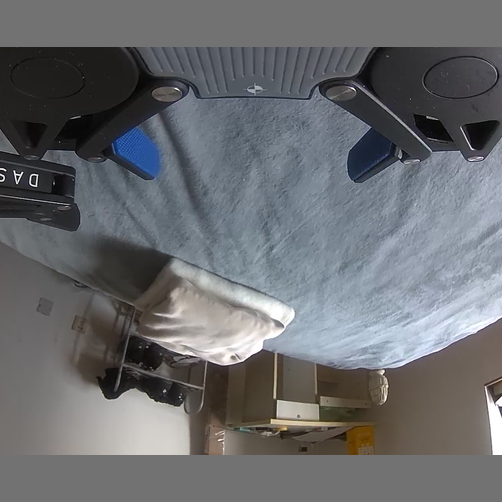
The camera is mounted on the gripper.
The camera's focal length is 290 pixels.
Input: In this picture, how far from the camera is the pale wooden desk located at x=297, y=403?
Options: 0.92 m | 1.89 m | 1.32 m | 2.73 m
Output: 1.32 m
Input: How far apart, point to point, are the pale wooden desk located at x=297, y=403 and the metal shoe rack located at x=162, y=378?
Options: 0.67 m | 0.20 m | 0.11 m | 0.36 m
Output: 0.67 m
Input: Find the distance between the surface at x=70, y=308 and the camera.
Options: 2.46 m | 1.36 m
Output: 1.36 m
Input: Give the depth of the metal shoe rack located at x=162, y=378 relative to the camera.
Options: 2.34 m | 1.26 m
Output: 1.26 m
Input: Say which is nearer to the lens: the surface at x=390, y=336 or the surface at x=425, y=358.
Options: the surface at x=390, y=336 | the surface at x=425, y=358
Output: the surface at x=390, y=336
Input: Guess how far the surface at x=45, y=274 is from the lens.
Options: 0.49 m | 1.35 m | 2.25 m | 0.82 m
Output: 1.35 m
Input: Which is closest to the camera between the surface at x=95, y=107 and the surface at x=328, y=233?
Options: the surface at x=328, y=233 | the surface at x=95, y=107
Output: the surface at x=95, y=107
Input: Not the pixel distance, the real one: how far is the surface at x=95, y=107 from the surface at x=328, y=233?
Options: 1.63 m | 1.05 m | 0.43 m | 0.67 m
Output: 0.43 m
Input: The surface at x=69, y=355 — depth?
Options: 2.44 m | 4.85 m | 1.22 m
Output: 1.22 m
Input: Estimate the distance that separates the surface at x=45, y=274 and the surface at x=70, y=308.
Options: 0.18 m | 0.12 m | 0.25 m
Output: 0.25 m
